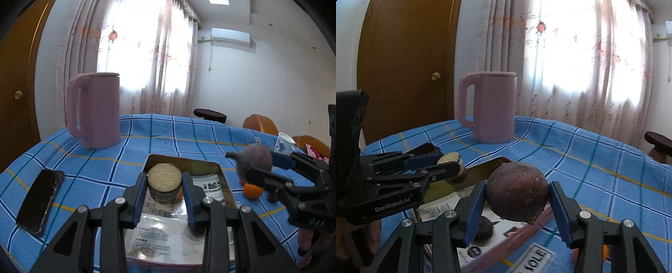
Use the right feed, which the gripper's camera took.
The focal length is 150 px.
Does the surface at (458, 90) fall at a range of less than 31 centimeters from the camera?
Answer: Nope
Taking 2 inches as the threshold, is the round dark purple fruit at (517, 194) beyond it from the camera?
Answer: Yep
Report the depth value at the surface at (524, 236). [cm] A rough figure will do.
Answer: 16 centimeters
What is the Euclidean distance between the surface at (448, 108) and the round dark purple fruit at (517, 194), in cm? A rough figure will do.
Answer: 111 centimeters
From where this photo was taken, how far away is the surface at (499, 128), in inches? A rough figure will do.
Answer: 18 inches
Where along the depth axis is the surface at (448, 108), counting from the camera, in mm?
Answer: 1091 millimeters
